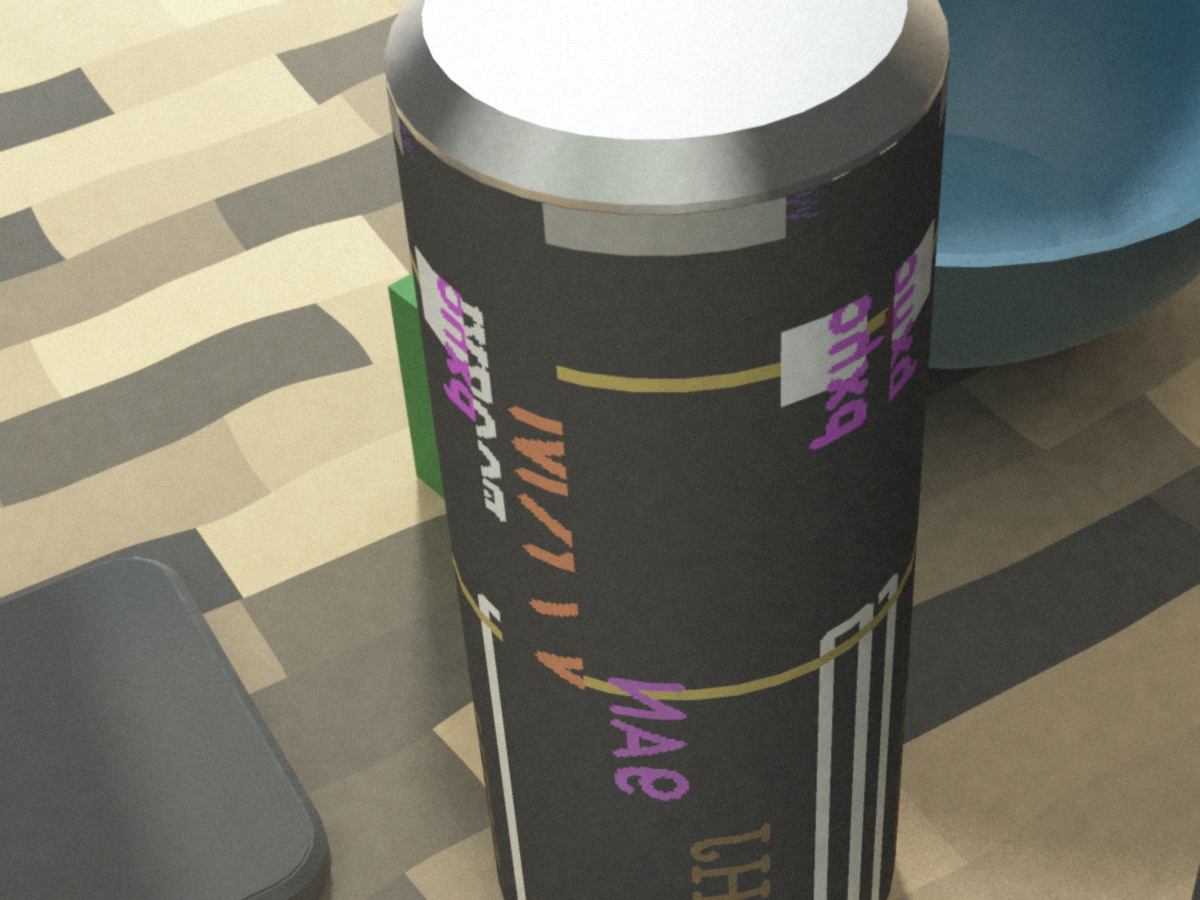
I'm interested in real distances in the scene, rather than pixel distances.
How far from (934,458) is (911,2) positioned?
0.515ft

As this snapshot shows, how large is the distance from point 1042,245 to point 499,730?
173 millimetres

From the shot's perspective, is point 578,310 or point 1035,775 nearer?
point 578,310

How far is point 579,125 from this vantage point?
0.610 ft

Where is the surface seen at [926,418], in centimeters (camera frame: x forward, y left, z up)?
(35.5, -5.4, 0.5)

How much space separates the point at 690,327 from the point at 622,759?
0.062m

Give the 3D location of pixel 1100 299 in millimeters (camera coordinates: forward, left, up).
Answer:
(322, -75, 23)

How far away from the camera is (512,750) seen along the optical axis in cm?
24.8

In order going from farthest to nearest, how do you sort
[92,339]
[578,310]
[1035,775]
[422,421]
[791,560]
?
[92,339], [422,421], [1035,775], [791,560], [578,310]

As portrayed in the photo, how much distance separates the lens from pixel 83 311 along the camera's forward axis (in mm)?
387

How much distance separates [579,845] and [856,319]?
0.267ft

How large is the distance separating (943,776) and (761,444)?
0.366 ft

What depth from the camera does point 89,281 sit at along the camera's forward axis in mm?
394

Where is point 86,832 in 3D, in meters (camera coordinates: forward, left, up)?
(0.291, 0.069, -0.052)

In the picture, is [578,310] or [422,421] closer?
[578,310]

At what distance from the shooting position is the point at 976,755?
30.3 cm

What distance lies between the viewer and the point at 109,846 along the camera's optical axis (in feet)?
0.947

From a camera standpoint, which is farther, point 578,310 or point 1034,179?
point 1034,179

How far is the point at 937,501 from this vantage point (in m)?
0.340

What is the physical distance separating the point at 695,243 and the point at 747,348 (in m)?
0.013

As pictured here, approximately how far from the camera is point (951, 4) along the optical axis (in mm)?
406

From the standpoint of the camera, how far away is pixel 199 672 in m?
0.311

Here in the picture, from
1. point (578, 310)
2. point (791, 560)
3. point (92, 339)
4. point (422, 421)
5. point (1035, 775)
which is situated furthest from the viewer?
point (92, 339)
